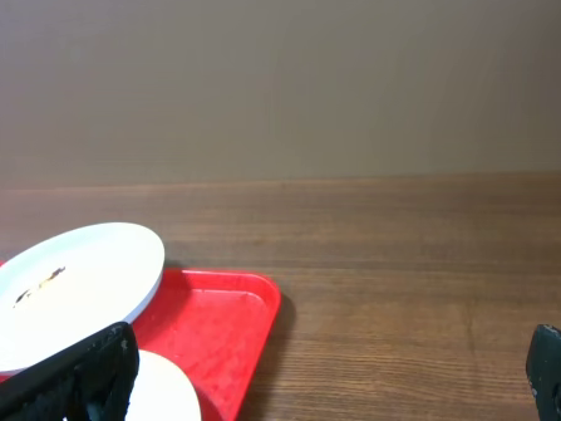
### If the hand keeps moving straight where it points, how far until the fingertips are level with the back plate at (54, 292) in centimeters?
25.5 centimetres or so.

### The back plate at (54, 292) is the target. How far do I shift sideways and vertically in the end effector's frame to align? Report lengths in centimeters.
It's 28.2 centimetres to the left and 18.8 centimetres down in the gripper's frame.

